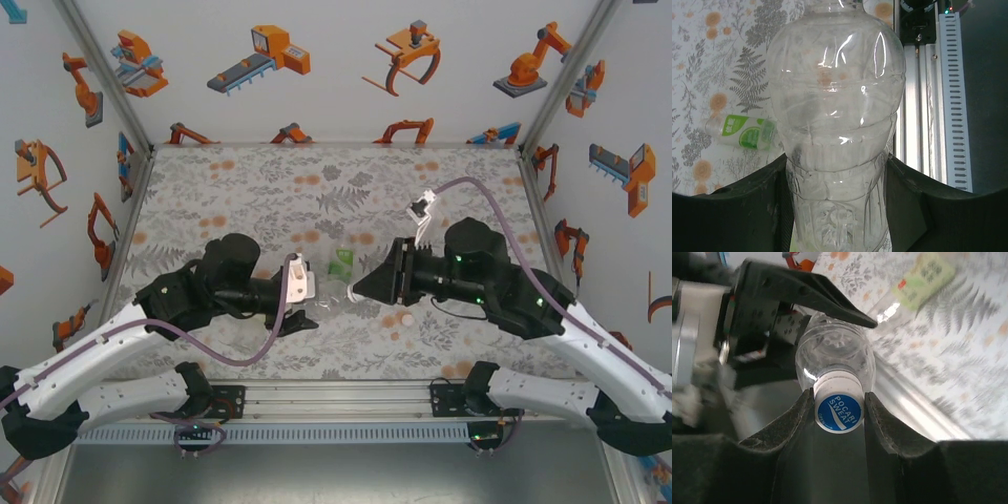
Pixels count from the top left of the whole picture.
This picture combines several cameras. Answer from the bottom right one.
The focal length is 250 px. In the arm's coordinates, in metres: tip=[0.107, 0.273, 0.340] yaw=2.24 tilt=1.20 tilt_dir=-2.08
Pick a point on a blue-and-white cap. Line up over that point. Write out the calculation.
Blue-and-white cap: pixel (838, 410)
Spot straight below the gripper: (996, 402)
Gap right in the image ≈ 0.007 m (measured parallel to the ground, though from here the point appears left of the landing spot)
Gap up in the image ≈ -0.008 m
Image right, in the arm's axes = (cos(yaw), sin(yaw)) = (cos(2.24), sin(2.24)) = (-0.620, 0.784)
Image up, in the arm's axes = (-sin(yaw), cos(yaw)) = (-0.784, -0.620)
Move = gap right × image right + gap up × image up = 0.007 × (-0.620, 0.784) + (-0.008) × (-0.784, -0.620) = (0.002, 0.010) m
Goal = tip + move = (0.107, 0.273) + (0.002, 0.010) = (0.109, 0.283) m
Distance to move = √(0.002² + 0.010²) = 0.010 m
Lined up before moving (within 0.02 m)? 0.010 < 0.02, so yes
